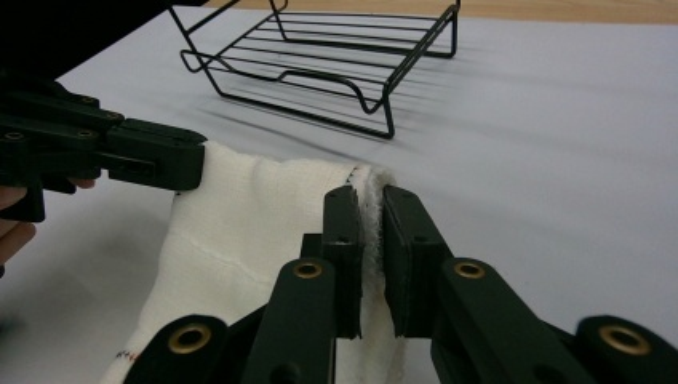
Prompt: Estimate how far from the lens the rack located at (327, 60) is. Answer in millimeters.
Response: It's roughly 341 mm from the lens.

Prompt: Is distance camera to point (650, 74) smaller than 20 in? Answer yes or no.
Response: yes

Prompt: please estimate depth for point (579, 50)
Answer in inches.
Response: Approximately 10.1 in.

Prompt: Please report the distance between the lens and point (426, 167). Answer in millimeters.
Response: Point (426, 167) sits about 219 mm away.

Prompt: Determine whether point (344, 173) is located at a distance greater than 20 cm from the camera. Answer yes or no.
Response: no

